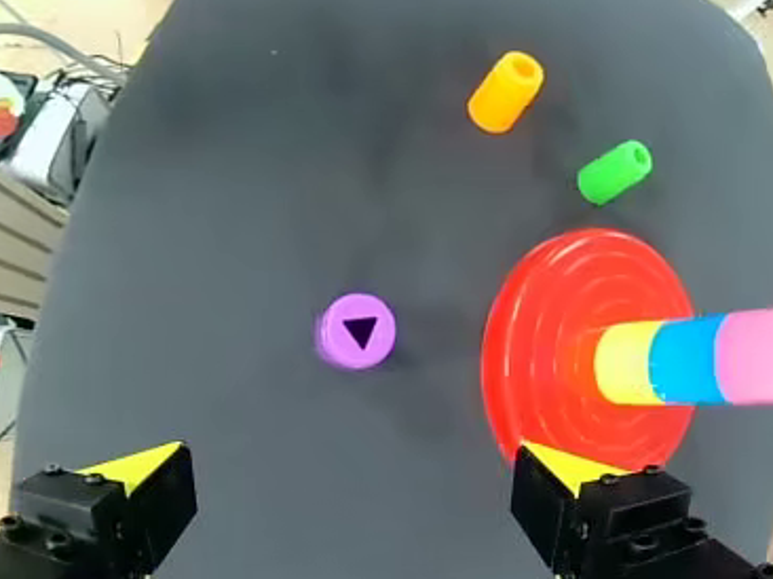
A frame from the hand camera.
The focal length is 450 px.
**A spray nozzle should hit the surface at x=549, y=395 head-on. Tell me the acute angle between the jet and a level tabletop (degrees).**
88

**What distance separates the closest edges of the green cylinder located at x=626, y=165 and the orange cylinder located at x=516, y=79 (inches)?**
2.3

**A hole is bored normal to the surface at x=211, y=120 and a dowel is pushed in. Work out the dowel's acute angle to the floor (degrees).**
90

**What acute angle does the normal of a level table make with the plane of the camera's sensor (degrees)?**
76

